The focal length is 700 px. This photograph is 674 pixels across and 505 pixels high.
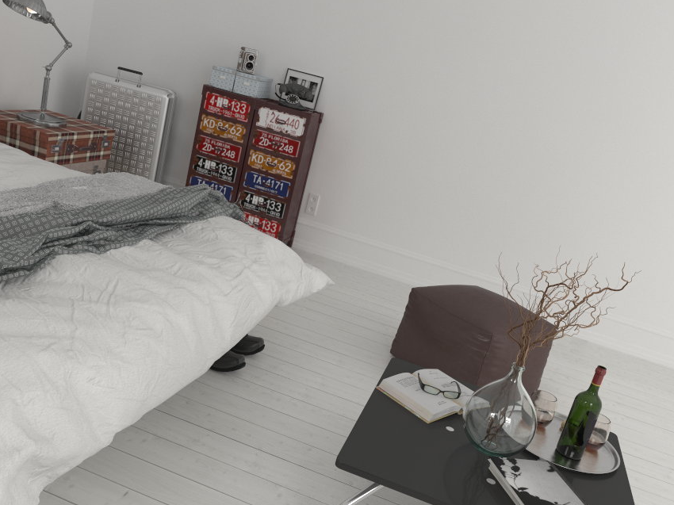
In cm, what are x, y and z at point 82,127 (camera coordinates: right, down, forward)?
(-152, -75, 417)

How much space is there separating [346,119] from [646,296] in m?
2.17

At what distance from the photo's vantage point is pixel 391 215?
4668 mm

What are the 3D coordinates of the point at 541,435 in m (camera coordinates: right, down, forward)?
(0.66, 0.59, 2.29)

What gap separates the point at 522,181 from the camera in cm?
441

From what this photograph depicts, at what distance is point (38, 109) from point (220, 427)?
2854mm

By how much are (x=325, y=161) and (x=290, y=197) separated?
384mm

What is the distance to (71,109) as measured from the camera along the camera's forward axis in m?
5.03

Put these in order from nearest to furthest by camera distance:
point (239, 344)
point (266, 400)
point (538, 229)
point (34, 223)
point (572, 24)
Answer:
point (34, 223), point (266, 400), point (239, 344), point (572, 24), point (538, 229)

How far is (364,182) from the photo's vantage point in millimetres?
4669

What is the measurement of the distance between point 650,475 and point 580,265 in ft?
5.67

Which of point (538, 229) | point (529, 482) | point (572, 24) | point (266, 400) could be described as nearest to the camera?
point (529, 482)

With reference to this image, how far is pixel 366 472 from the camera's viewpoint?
1.83 m

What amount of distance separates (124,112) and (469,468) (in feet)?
11.8

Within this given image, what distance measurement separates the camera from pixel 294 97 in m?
4.47

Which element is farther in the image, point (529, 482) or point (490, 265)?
point (490, 265)

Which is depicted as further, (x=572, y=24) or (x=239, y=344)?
(x=572, y=24)

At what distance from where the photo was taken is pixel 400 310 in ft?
13.6

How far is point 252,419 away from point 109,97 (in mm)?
2965

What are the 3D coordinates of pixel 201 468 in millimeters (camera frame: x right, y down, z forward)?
(-425, 680, 2186)

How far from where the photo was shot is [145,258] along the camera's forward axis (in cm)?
236

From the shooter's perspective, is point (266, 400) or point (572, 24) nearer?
point (266, 400)

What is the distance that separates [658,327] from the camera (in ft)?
14.3
